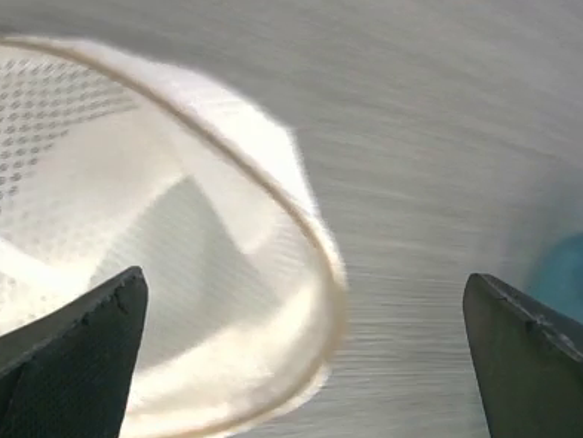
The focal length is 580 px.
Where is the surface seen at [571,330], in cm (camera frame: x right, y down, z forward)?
(4.9, 1.9, 9.8)

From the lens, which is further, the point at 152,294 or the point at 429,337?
the point at 429,337

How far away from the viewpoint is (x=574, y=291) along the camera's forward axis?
39.1 centimetres

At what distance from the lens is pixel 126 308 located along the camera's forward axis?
0.444 feet

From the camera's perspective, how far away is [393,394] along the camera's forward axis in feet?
1.221

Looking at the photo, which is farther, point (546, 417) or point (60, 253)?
point (60, 253)

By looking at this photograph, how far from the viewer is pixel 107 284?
0.442ft

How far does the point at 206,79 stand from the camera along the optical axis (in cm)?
26.8

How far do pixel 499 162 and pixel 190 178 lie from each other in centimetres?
22.8

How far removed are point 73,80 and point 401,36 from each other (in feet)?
0.600

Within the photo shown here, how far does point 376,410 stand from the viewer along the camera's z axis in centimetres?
36.5

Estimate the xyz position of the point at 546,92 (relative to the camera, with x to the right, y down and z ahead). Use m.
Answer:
(0.186, -0.092, 0.411)

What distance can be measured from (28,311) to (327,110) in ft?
0.564

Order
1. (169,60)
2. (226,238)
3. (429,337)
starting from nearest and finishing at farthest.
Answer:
(169,60) < (226,238) < (429,337)

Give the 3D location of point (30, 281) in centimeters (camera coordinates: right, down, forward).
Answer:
(-9.7, 2.3, 22.3)

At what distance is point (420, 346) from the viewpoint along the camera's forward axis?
14.90 inches

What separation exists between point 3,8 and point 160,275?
12.6cm

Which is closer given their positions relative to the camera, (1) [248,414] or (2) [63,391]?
(2) [63,391]

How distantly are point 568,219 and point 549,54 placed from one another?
0.132m

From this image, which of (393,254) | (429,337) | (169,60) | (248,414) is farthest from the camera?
(429,337)

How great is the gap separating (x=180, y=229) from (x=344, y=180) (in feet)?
0.323

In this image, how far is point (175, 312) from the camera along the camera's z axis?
0.277m

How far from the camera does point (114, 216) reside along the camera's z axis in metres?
0.254
